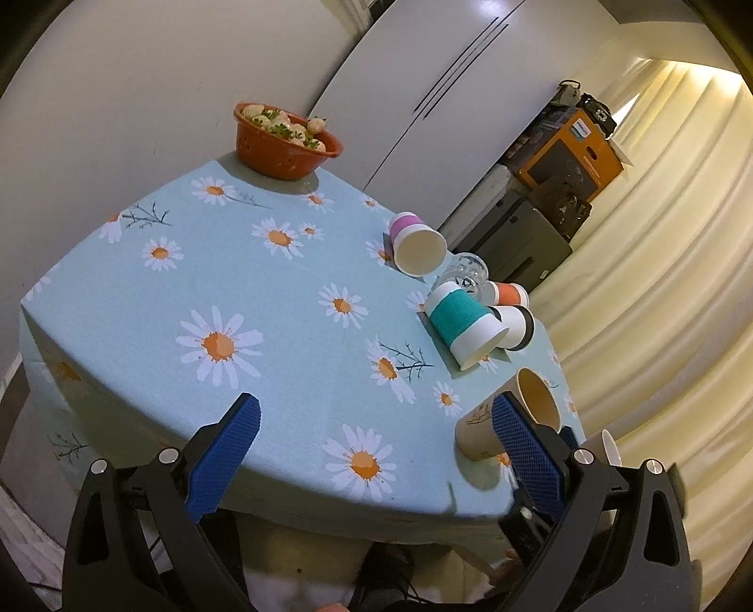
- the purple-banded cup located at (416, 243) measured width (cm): 9.5
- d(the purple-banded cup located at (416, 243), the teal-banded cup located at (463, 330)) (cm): 13.8
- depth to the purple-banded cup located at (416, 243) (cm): 37.9
